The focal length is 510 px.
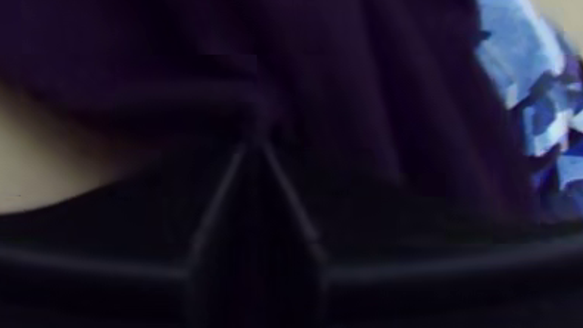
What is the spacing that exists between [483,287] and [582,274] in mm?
12

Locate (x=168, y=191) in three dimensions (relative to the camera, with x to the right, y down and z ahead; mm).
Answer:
(-16, 4, 68)

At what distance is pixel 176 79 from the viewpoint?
0.13 metres

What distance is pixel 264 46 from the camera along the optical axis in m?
0.13

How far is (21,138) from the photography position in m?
0.14

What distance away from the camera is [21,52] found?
128 mm

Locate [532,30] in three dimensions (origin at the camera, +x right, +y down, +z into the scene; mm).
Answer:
(83, -41, 155)

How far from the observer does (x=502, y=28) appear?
0.503ft

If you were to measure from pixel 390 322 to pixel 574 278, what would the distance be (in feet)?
0.07

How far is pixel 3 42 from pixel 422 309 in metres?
0.13

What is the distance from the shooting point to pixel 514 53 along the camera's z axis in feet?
0.51

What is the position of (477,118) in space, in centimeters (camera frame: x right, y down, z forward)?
(5.2, -1.0, 13.6)

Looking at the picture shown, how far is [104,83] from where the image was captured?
0.13 meters

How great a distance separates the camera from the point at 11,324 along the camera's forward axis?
4.0 cm

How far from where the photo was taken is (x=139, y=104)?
0.13 metres
